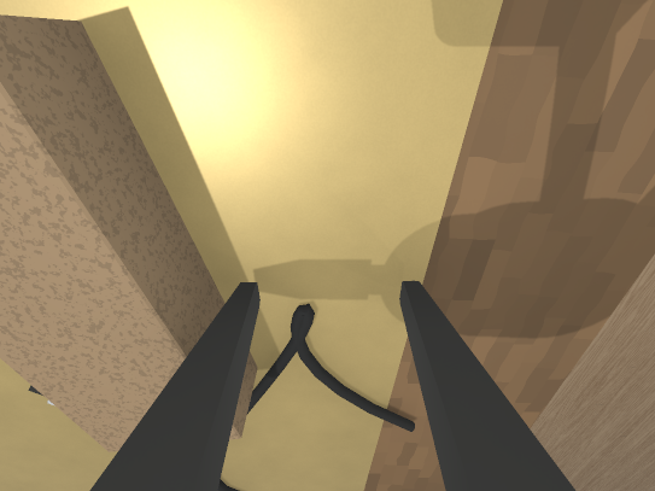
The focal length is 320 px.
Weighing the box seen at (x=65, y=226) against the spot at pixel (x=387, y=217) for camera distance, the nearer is the box seen at (x=65, y=226).
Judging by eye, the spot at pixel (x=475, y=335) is 17.4 cm from the camera.
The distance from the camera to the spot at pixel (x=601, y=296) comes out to 15.8 cm.
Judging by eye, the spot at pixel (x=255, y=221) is 13.7 cm from the camera.
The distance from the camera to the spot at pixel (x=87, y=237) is 9.4 cm.
